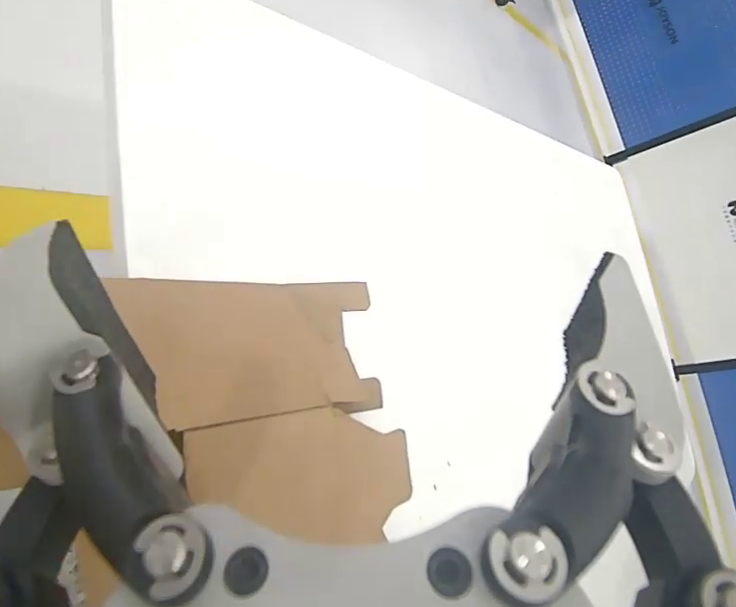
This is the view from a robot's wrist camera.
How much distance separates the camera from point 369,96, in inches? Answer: Approximately 15.0 inches.
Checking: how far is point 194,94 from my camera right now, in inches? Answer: Point 194,94 sits about 10.1 inches away.
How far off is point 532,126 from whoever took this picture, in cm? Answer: The depth is 241.6 centimetres.
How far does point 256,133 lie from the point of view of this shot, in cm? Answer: Roughly 28.4 centimetres from the viewpoint.
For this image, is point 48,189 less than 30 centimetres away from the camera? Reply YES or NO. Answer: NO
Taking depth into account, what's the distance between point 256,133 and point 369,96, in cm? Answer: Roughly 13.8 centimetres in a straight line.
